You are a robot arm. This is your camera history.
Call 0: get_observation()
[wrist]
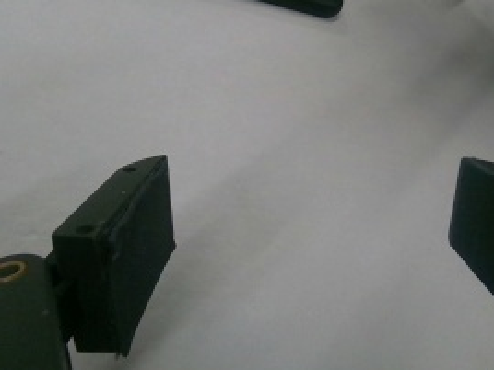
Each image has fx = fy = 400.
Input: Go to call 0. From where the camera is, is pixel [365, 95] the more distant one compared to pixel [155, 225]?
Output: Yes
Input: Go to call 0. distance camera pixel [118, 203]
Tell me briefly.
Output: Approximately 7.3 cm.
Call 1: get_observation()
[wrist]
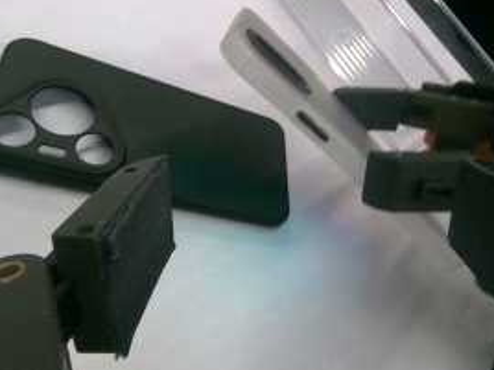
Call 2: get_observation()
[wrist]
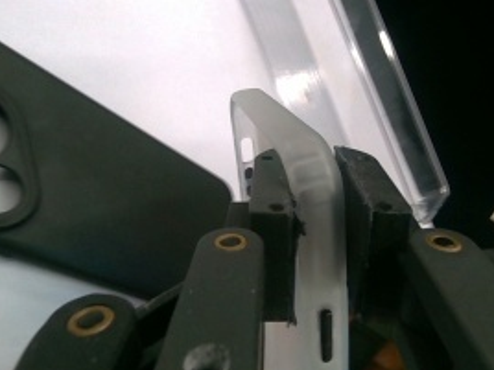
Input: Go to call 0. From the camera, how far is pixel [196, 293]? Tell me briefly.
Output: The camera is 13.6 cm from pixel [196, 293].
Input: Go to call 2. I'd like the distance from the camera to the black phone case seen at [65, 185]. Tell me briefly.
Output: Around 16.6 cm.
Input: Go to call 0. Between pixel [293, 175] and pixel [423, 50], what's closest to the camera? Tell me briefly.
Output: Pixel [293, 175] is the nearer one.
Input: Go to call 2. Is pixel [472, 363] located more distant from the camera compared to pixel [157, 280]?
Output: No
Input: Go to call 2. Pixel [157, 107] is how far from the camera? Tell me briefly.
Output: It's 22.8 cm away.
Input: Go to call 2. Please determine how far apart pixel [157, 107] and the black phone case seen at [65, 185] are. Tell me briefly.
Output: That's roughly 7.9 cm.
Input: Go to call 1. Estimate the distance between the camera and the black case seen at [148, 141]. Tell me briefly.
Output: 21.6 cm from the camera.
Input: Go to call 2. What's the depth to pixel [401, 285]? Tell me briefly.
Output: It's roughly 8.0 cm from the lens.
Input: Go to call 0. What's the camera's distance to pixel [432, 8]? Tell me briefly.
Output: Approximately 29.1 cm.
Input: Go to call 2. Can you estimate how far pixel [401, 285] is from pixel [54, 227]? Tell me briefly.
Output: It comes to 13.1 cm.
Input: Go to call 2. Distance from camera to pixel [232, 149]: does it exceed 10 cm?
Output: Yes
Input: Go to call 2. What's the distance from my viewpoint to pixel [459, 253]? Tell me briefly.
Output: Depth: 6.9 cm.
